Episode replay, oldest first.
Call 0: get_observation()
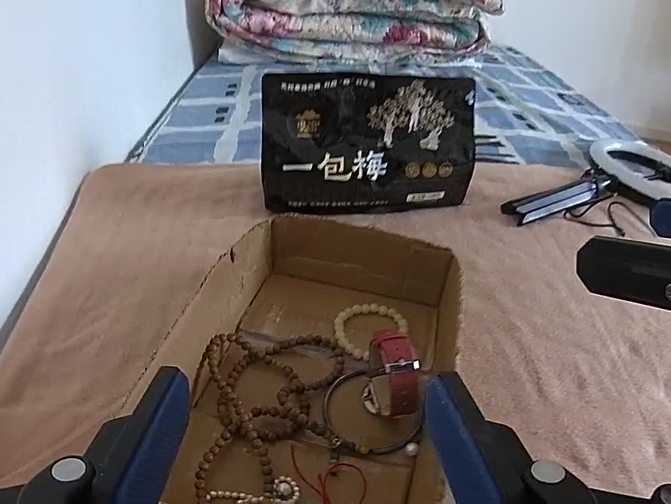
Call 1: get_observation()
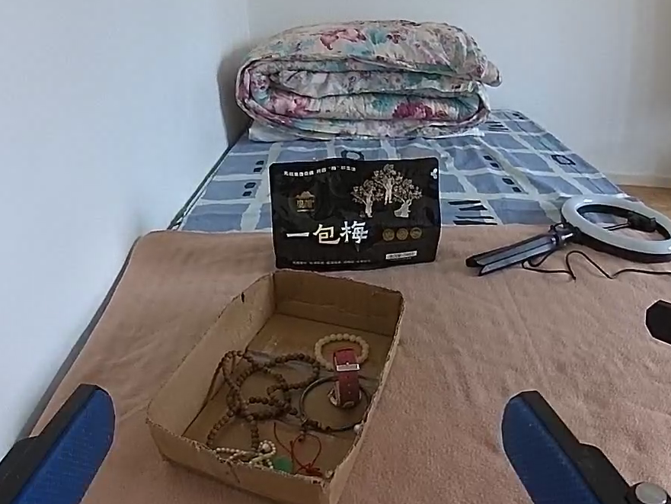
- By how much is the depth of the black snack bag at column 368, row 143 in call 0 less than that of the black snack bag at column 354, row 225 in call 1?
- 6.3 in
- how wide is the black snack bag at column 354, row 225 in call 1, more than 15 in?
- No
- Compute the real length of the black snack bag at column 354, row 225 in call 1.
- About 9.3 in
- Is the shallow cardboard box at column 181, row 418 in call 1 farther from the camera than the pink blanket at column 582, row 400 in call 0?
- Yes
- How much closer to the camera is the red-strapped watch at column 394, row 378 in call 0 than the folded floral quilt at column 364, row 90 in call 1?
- 38.2 in
